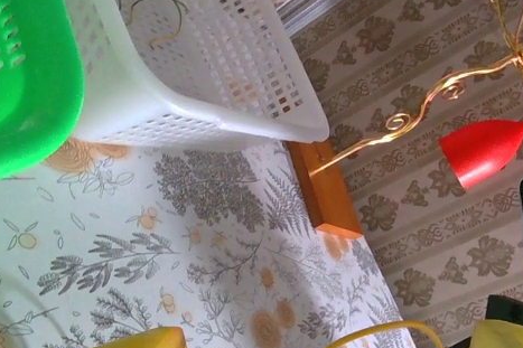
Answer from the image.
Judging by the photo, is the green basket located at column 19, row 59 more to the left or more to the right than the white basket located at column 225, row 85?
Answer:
Left
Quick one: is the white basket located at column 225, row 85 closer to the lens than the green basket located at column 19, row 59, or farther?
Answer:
Farther
